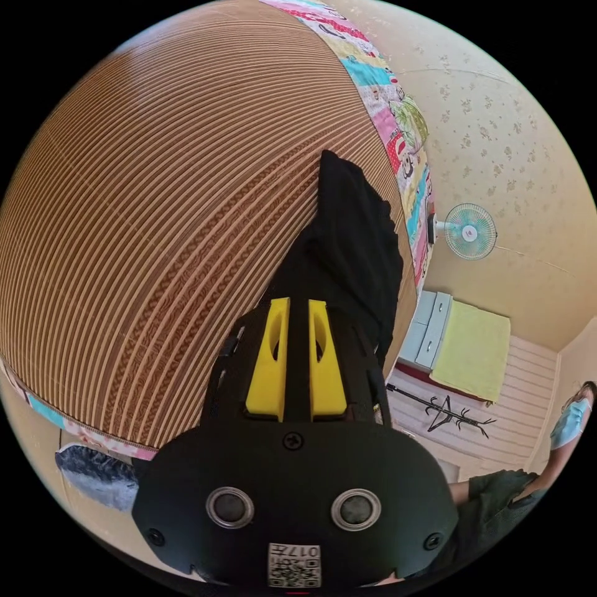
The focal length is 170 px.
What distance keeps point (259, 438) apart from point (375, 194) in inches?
15.51

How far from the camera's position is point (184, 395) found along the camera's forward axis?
0.146 metres

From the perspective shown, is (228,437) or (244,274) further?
(244,274)

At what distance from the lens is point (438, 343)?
1.326 meters

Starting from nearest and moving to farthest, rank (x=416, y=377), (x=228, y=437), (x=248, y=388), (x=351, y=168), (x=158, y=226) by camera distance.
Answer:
(x=228, y=437), (x=248, y=388), (x=158, y=226), (x=351, y=168), (x=416, y=377)

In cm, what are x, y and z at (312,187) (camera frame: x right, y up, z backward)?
(1.3, 15.8, -20.8)

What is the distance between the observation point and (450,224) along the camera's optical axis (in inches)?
30.06

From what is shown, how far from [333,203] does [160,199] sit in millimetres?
208

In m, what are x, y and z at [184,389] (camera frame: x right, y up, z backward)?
(-0.125, -0.091, -0.146)

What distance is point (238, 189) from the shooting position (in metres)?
0.146

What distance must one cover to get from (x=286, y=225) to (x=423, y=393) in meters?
2.067

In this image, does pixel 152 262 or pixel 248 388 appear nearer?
pixel 248 388

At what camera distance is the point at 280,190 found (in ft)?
0.583

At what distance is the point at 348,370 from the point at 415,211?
827mm

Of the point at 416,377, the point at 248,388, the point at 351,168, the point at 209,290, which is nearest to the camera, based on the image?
the point at 248,388

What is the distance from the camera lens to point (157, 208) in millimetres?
101

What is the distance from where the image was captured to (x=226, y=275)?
160mm

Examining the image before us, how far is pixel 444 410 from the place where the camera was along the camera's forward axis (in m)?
1.180

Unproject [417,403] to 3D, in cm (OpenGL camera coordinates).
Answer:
(122.2, -106.4, -143.4)

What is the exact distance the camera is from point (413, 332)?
60.53 inches

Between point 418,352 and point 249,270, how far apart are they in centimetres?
176.5

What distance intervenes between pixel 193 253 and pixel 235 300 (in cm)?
6.3

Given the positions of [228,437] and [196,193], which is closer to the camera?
[228,437]
